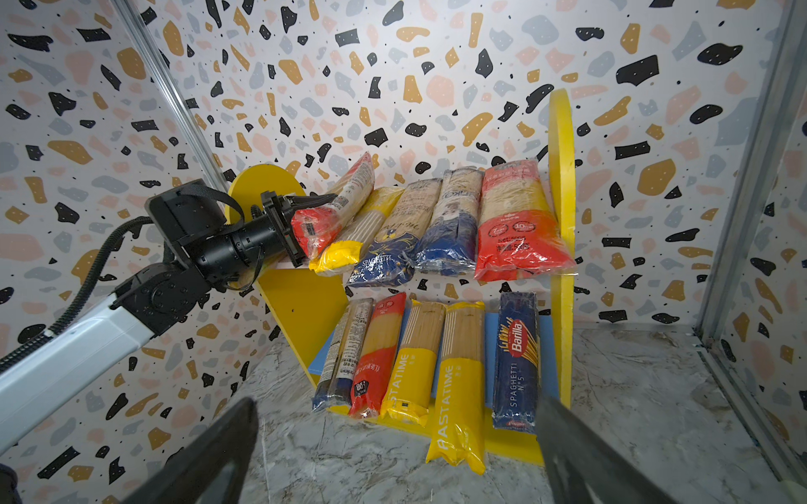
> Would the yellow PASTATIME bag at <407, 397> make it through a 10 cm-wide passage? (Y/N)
Y.
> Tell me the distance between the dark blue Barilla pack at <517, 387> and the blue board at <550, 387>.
About 7.6 cm, straight-line.
